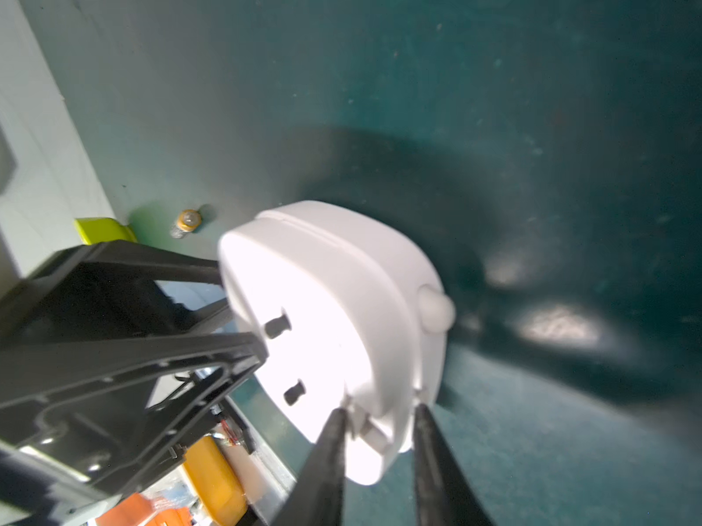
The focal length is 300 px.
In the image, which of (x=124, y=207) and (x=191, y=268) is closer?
(x=191, y=268)

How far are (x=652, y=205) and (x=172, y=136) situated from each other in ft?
0.86

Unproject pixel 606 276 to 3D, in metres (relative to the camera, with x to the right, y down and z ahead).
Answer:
(0.064, 0.003, 0.069)

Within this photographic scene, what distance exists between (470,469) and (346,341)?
0.288 ft

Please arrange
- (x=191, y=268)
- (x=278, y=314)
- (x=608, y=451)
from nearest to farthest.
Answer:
(x=608, y=451) → (x=278, y=314) → (x=191, y=268)

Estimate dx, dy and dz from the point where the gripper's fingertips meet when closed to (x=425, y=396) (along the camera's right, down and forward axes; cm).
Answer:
(1.9, -0.5, 0.8)

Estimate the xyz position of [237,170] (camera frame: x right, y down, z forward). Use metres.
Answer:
(-0.064, -0.049, 0.173)

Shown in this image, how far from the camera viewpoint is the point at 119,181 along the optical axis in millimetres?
406

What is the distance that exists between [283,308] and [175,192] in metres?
0.20

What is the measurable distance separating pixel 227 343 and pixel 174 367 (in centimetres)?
2.1

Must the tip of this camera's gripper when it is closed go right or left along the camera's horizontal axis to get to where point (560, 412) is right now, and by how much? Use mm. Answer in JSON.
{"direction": "right", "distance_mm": 59}

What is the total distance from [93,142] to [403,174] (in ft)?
1.65

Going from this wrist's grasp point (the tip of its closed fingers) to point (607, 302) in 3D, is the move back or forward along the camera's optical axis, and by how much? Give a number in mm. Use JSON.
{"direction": "back", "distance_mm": 25}

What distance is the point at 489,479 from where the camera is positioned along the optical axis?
0.12m

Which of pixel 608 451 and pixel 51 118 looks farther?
pixel 51 118

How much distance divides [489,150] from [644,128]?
0.03 metres

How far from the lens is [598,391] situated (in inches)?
3.14

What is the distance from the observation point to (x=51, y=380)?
0.10 meters

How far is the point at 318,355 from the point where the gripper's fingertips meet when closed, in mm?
30

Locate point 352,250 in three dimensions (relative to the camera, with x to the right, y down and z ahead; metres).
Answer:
(0.001, -0.004, 0.101)

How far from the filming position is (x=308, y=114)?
4.62 inches

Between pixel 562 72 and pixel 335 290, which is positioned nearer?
pixel 562 72

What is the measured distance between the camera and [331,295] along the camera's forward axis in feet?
0.29

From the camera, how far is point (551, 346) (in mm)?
85

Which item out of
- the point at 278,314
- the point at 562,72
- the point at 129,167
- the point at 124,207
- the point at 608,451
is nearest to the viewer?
the point at 562,72

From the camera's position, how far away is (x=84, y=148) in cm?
49.1

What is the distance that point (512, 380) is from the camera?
98 mm
